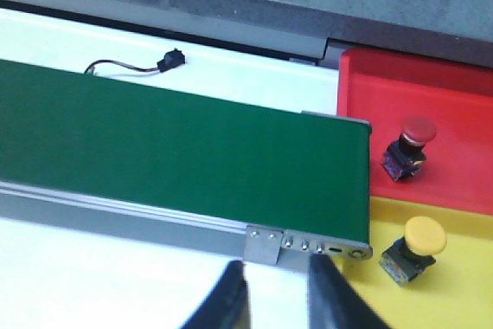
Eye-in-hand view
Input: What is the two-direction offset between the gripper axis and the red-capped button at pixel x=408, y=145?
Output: 14.1 cm to the right, then 6.4 cm down
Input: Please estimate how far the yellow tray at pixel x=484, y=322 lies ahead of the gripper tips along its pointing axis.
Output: 24.0 cm
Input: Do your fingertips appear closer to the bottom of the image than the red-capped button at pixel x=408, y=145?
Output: yes
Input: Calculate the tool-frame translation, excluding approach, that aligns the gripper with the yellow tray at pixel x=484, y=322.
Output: 19.8 cm to the right, then 20.8 cm down
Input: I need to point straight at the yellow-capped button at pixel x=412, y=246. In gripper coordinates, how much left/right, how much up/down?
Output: 11.6 cm to the right, then 12.0 cm down
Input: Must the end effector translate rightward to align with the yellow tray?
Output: yes
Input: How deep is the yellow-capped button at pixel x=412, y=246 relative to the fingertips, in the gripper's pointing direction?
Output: 23.2 cm
